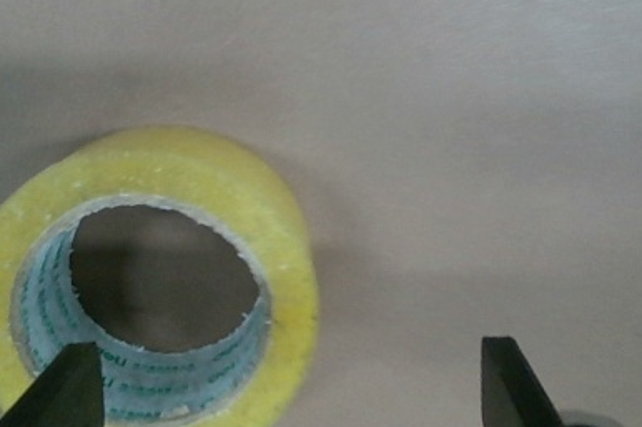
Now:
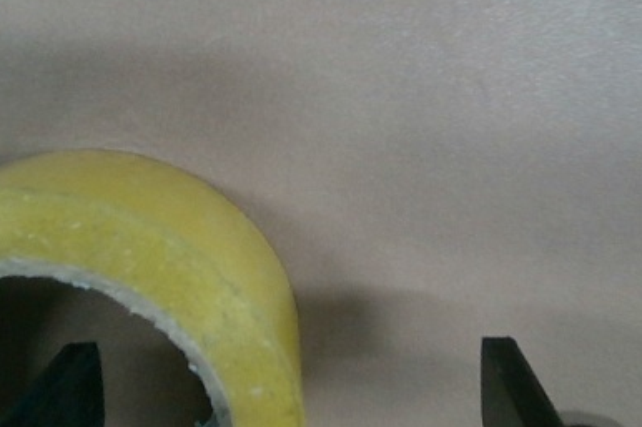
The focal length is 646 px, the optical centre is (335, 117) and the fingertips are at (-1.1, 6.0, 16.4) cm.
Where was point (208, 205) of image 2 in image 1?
[239, 154]
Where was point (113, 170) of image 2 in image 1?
[174, 134]
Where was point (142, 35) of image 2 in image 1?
[180, 41]
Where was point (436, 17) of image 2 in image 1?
[387, 9]
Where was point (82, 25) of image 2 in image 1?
[137, 38]
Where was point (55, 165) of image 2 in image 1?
[136, 134]
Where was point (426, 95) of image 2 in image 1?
[386, 66]
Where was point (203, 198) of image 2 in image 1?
[235, 150]
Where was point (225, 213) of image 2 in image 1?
[251, 160]
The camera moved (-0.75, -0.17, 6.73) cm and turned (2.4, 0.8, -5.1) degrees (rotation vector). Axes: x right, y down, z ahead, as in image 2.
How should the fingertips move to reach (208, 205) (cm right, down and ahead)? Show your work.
In image 1: (239, 154)
Lens distortion: small
Corrected for the turn = (239, 154) rotated by (-2.4, -0.8, 5.1) degrees = (225, 172)
Parallax in y = 172 - 205 = -33 px
Pixels from centre = 172 - 117 = 55 px
Depth = (focal length * move down - pixels from centre * move ahead) / parallax = (646 * (-0.17) - 55 * 6.73) / (-33) = (-109.82 - 370.15) / (-33) = -479.97 / (-33) = 14.5 cm
Right of the camera = (x - centre x) * depth / focal length = (208 - 335) * 14.5 / 646 = -2.9 cm
Down from the camera = (y - centre y) * depth / focal length = (205 - 117) * 14.5 / 646 = 2.0 cm
From the fingertips = (right, down, depth) - fingertips = (-2.9, 2.0, 14.5) - (-1.1, 6.0, 16.4) = (-1.8, -4.0, -1.9) cm
Would the fingertips close on that exact spot? no
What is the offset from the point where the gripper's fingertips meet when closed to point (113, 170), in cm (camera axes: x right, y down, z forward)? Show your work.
In image 1: (174, 134)
Lens distortion: small
Corrected for the turn = (174, 134) rotated by (-2.4, -0.8, 5.1) degrees = (162, 146)
Parallax in x = 162 - 113 = 49 px
Pixels from centre = 162 - 335 = -173 px
Depth = (focal length * move right - pixels from centre * move ahead) / parallax = (646 * (-0.75) - (-173) * 6.73) / 49 = (-484.5 - (-1164.29)) / 49 = 679.79 / 49 = 13.9 cm
Right of the camera = (x - centre x) * depth / focal length = (113 - 335) * 13.9 / 646 = -4.8 cm
Down from the camera = (y - centre y) * depth / focal length = (170 - 117) * 13.9 / 646 = 1.1 cm
From the fingertips = (right, down, depth) - fingertips = (-4.8, 1.1, 13.9) - (-1.1, 6.0, 16.4) = (-3.7, -4.9, -2.5) cm
Would the fingertips close on that exact spot? no
